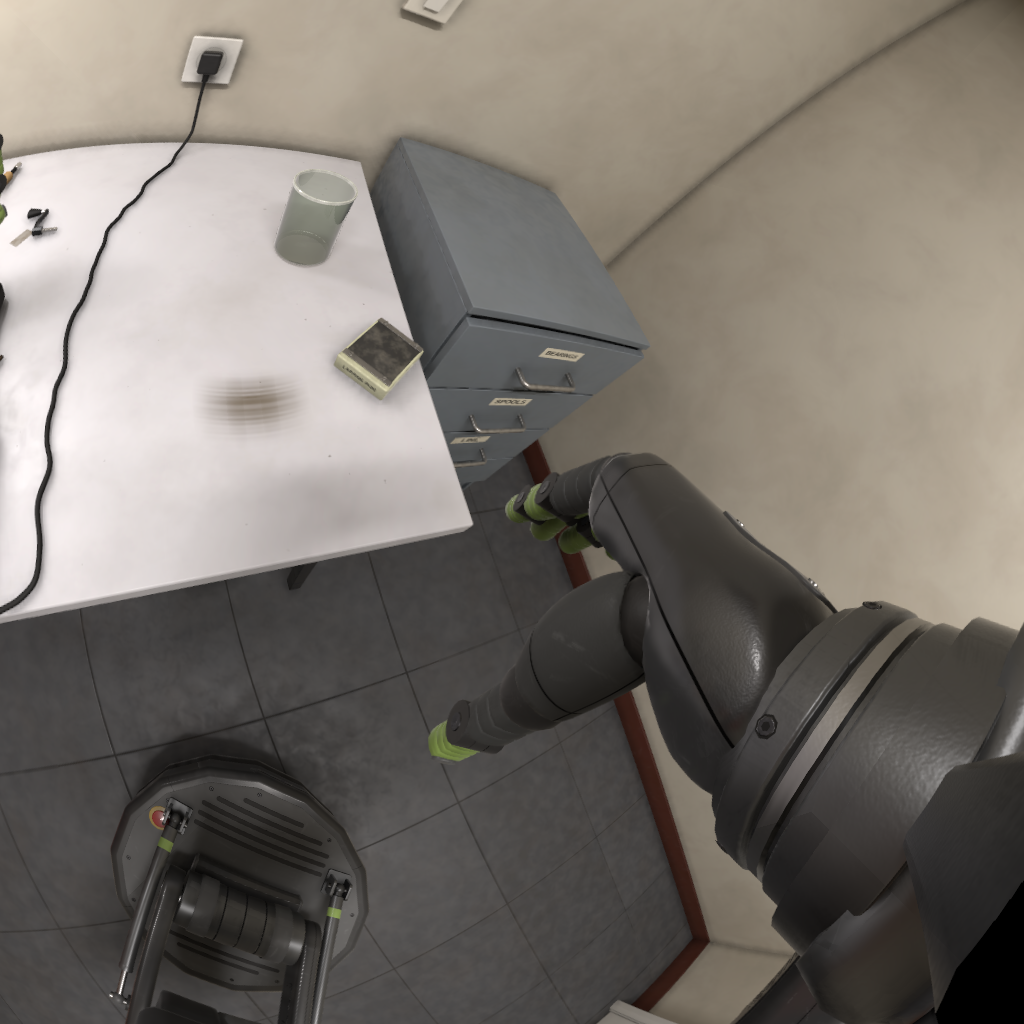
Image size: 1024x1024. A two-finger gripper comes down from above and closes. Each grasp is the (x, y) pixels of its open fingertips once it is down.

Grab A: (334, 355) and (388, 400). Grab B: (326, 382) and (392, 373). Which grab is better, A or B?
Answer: A

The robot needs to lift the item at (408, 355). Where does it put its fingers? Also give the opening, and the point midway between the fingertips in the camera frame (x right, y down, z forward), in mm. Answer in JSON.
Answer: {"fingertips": [[349, 339], [407, 383]], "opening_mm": 90, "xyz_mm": [-159, -179, 490]}

